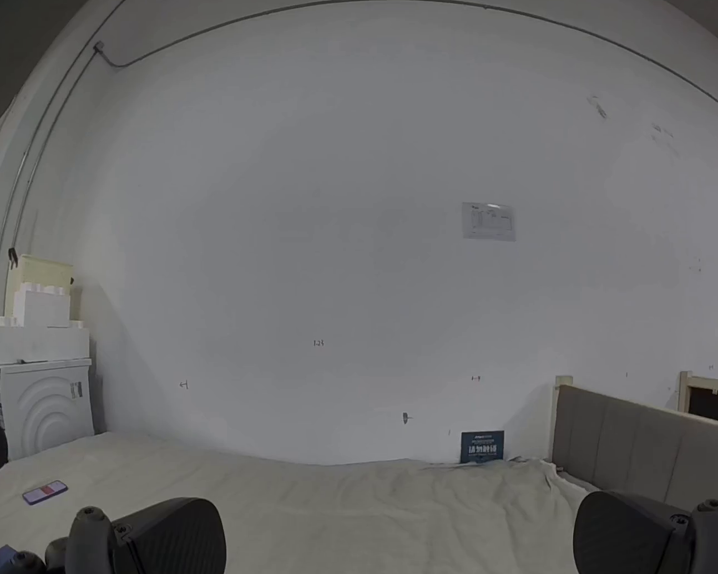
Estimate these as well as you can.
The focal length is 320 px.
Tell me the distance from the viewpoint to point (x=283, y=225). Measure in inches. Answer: 51.4 in.
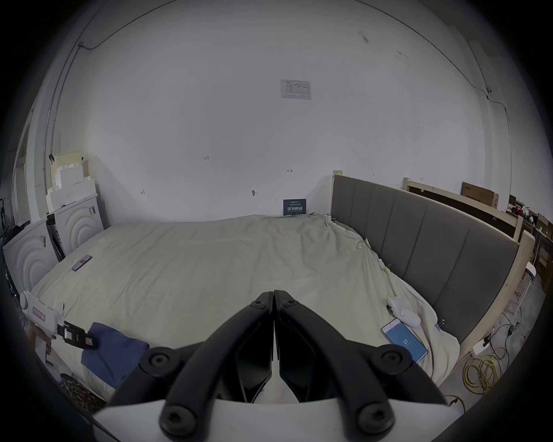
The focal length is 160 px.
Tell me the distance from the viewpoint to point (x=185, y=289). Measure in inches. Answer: 18.9 in.
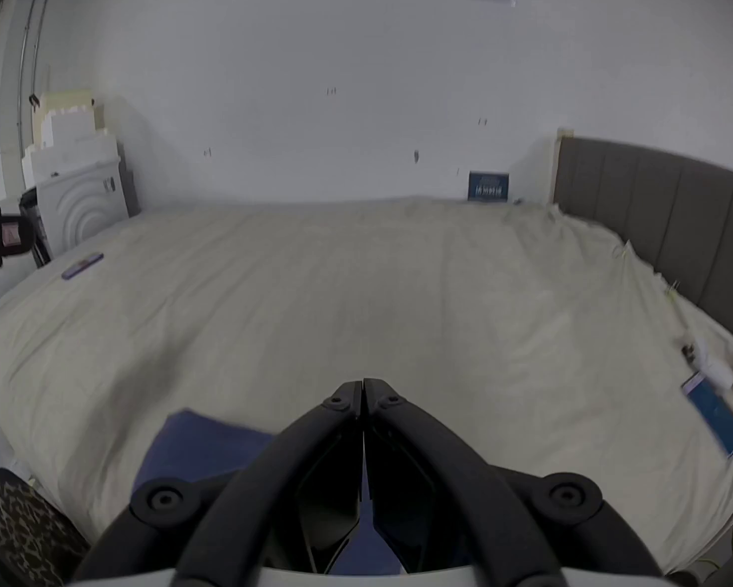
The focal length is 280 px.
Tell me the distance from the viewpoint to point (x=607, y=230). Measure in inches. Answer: 22.8 in.
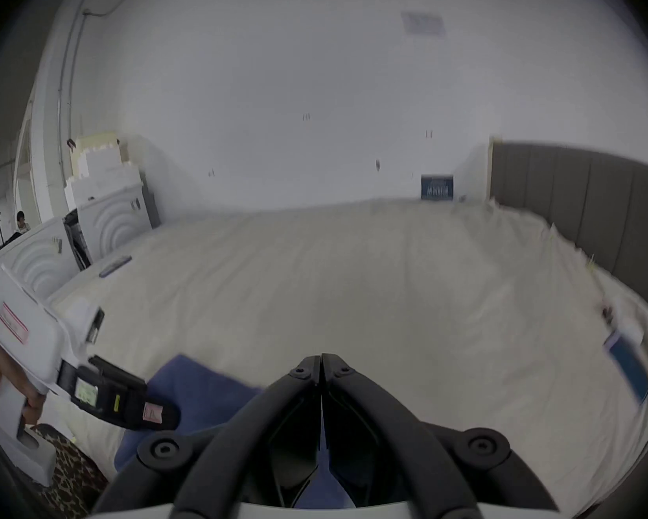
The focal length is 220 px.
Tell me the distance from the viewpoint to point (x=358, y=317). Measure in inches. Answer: 13.5 in.
